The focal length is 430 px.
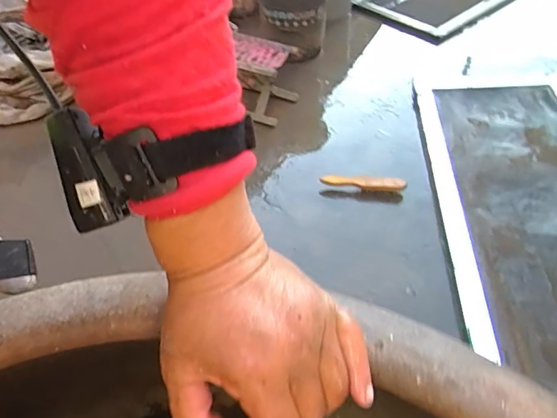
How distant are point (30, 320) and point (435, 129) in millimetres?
1508

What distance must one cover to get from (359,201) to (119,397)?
1035mm

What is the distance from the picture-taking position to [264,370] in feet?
0.72

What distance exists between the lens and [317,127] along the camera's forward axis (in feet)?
5.42

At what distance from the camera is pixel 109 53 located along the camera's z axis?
19.4cm

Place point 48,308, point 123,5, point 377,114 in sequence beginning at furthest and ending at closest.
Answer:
point 377,114
point 48,308
point 123,5

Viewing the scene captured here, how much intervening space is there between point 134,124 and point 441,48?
2290 millimetres

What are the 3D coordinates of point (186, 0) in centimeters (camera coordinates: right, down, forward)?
(-4.0, -9.2, 19.0)

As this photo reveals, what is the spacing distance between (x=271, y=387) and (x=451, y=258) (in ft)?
3.53

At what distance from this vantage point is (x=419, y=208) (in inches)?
51.63

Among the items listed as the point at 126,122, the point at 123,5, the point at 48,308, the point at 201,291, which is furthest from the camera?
the point at 48,308

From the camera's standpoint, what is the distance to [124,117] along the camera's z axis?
0.668ft

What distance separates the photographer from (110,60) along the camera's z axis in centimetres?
19.4

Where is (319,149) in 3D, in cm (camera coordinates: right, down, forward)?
(14.9, -21.7, 156.5)

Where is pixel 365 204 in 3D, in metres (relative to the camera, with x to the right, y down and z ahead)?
(0.277, -0.014, 1.367)

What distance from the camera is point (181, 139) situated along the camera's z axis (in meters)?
0.21

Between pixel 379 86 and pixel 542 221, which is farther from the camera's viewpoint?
pixel 379 86

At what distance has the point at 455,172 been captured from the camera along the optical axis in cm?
142.5

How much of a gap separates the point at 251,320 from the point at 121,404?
0.32 metres

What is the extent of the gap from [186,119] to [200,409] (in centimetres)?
15.6

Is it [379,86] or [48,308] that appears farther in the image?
[379,86]

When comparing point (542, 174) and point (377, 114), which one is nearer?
point (542, 174)

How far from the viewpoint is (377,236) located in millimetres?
1277
